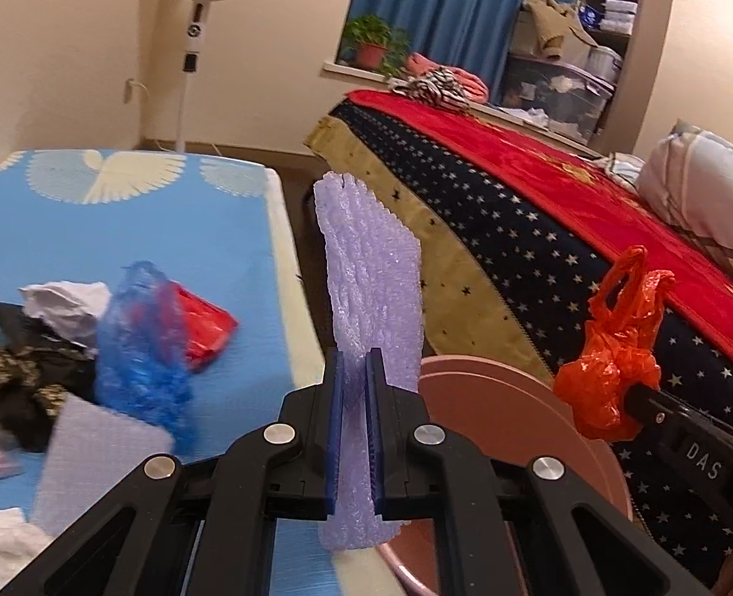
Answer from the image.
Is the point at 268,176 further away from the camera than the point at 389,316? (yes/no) Yes.
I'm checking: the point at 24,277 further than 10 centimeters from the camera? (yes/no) Yes.
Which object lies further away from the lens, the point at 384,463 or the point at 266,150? The point at 266,150.
